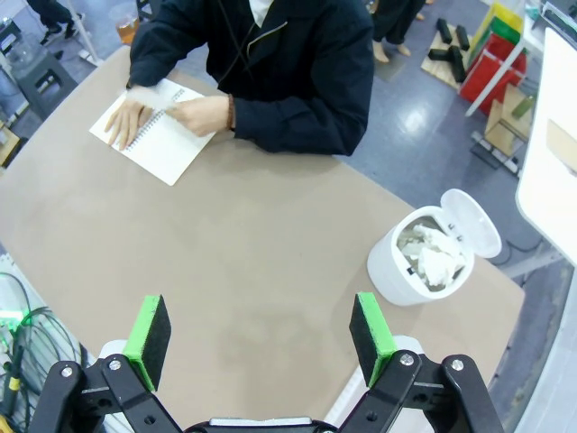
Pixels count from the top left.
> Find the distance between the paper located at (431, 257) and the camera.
Approximately 45.4 cm
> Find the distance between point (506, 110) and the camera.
Approximately 143.4 cm
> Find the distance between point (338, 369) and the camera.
Approximately 52.2 cm
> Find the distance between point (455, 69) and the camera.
Approximately 187.5 cm
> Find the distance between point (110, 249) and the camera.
Approximately 56.5 cm
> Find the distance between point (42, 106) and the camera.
Approximately 150.9 cm
